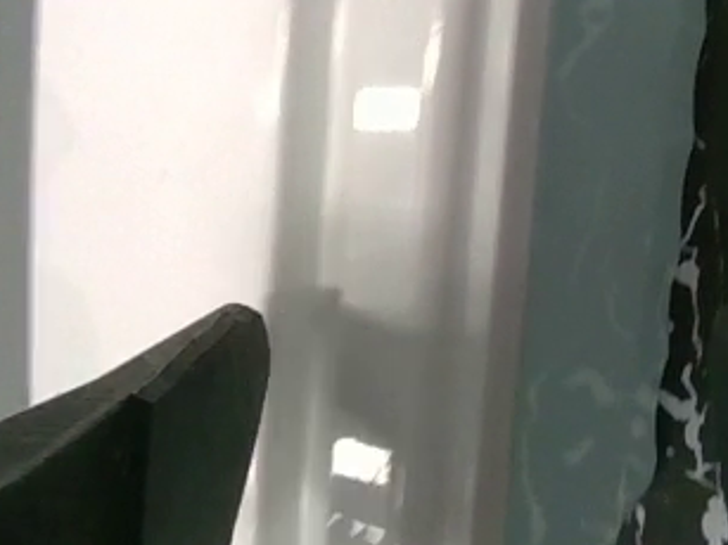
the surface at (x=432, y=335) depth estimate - 143 mm
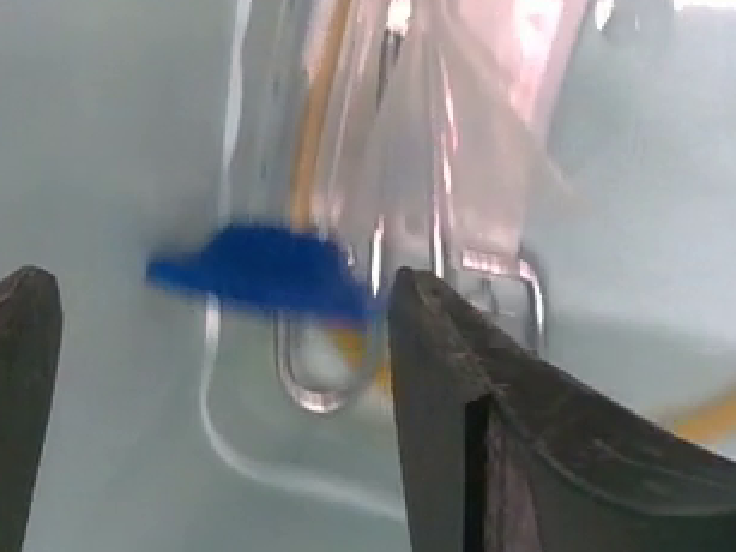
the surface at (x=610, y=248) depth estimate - 285 mm
